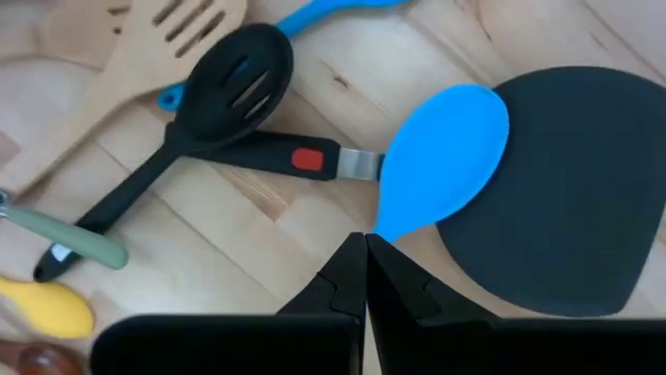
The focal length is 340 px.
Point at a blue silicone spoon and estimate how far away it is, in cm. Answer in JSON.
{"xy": [447, 146], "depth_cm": 19.1}
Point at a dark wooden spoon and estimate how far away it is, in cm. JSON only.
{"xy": [37, 358], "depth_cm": 27.1}
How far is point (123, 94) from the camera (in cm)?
22.0
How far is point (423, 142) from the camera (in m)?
0.195
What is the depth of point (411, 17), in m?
0.206
